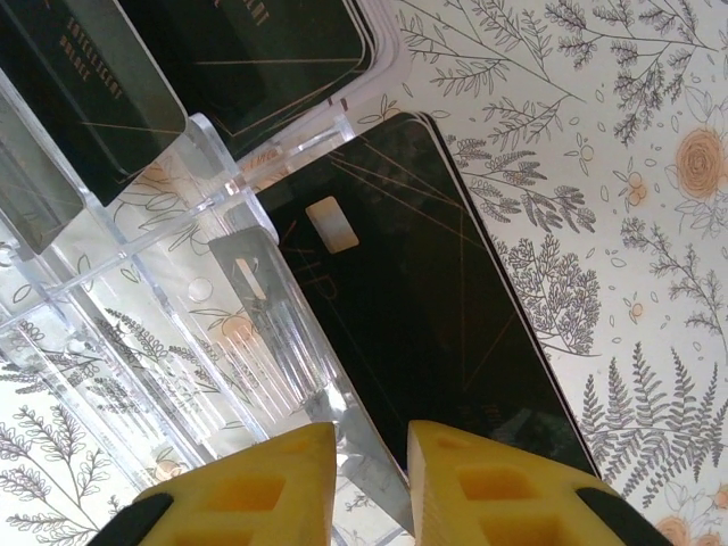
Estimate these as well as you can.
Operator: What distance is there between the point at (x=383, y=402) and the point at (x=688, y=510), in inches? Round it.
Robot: 12 in
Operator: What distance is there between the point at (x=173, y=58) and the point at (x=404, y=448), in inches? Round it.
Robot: 4 in
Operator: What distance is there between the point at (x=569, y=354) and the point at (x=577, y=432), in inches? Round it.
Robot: 6 in
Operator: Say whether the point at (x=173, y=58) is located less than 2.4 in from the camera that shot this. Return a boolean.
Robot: false
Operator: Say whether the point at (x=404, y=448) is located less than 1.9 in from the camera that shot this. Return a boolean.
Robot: false
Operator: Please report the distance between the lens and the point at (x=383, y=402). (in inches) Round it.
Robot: That's 4 in.
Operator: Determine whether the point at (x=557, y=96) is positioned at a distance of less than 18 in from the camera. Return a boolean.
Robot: true
